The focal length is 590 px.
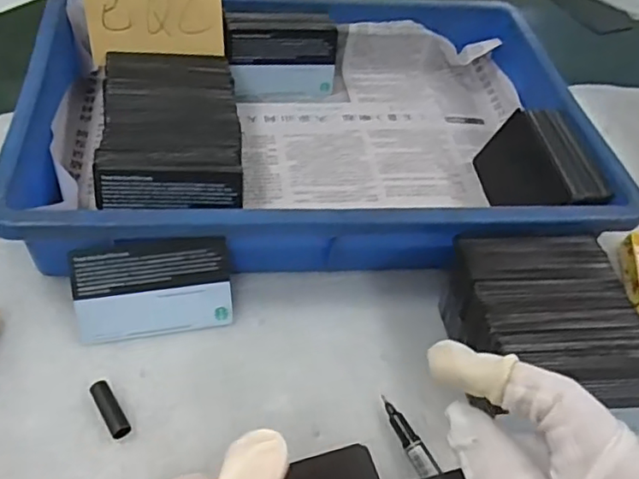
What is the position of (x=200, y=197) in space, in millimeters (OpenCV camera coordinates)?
(-72, -25, 351)

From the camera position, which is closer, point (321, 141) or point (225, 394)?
point (225, 394)

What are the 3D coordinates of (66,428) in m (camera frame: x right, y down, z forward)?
(-0.127, 0.094, 0.284)

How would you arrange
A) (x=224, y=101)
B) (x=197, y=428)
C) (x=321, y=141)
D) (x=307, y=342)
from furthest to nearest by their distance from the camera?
1. (x=321, y=141)
2. (x=224, y=101)
3. (x=307, y=342)
4. (x=197, y=428)

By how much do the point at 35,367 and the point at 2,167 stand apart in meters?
0.111

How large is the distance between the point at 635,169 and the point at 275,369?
0.359 m

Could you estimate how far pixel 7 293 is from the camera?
1.071 feet

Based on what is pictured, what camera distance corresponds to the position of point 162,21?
1.335 ft

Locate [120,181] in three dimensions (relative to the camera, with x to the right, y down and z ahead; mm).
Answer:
(-118, -34, 340)

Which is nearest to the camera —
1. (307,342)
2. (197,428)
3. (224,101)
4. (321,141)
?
(197,428)

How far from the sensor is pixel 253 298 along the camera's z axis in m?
0.354

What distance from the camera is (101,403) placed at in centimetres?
29.0

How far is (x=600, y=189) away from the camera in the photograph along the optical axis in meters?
0.374

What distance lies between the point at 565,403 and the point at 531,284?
13.3 cm

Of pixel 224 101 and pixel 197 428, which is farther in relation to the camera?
pixel 224 101

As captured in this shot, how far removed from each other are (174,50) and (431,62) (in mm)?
230

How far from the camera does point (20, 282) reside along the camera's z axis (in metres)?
0.331

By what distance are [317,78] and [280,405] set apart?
0.280 meters

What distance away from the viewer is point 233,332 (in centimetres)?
33.7

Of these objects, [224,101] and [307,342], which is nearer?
[307,342]

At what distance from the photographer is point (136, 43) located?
1.343ft

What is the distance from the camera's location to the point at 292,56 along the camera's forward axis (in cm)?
46.9

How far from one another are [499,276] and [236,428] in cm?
16.3
